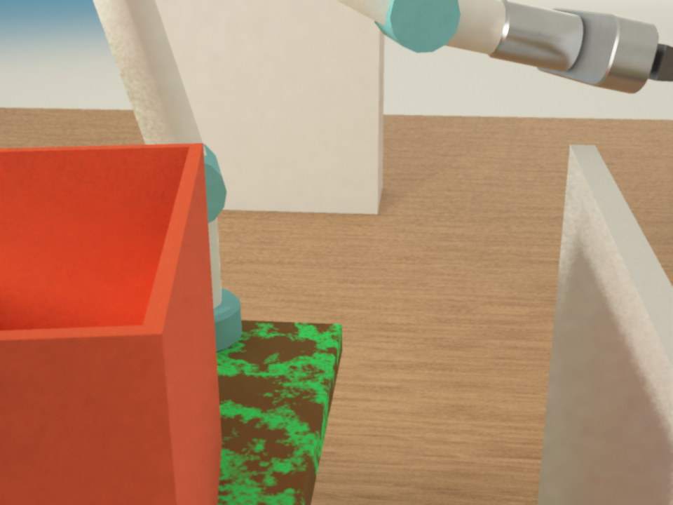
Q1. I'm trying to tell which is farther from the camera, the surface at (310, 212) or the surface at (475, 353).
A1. the surface at (310, 212)

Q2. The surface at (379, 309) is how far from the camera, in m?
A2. approximately 2.72 m

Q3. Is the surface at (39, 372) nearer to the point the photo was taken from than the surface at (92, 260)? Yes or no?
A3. yes

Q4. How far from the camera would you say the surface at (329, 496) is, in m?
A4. approximately 1.91 m

